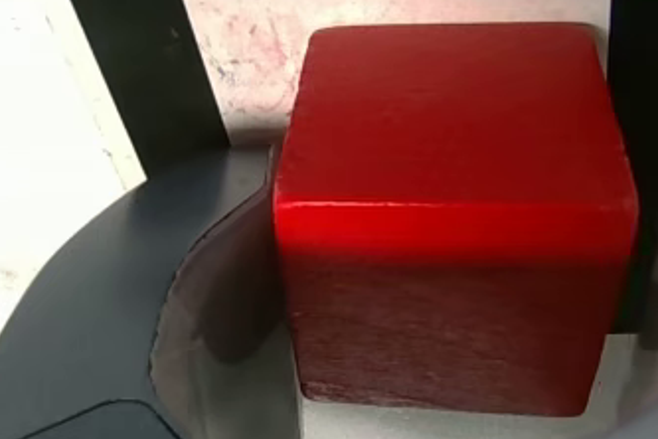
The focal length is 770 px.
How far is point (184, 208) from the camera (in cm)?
10.2
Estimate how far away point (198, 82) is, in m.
0.128
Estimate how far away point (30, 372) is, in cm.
8.0
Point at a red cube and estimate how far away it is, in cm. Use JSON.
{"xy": [455, 202], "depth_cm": 8.5}
